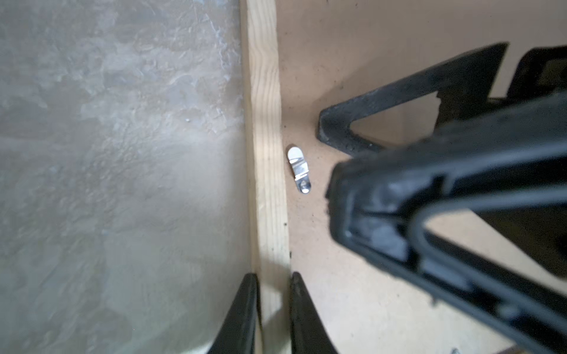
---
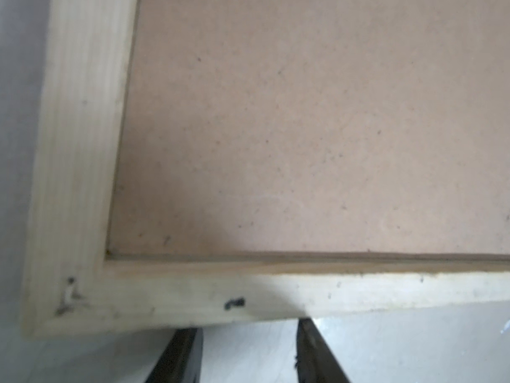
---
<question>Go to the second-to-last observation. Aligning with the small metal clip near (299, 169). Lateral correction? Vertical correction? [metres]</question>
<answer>0.015 to the right, 0.040 up</answer>
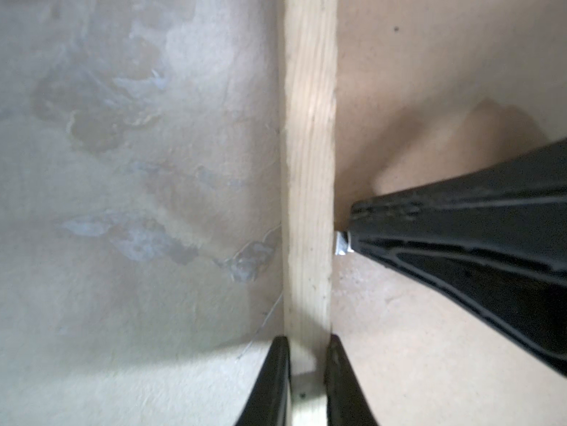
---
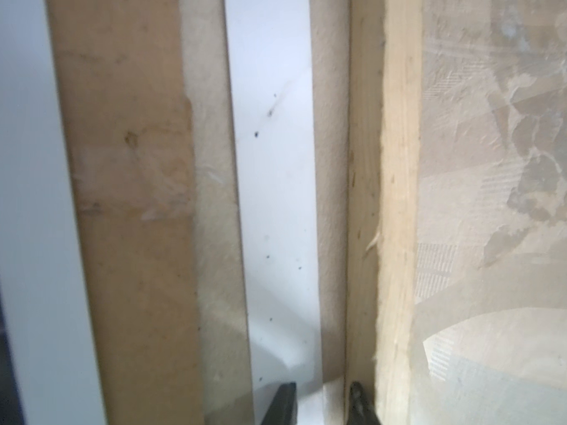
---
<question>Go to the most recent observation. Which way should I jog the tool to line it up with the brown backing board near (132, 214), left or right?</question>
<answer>left</answer>
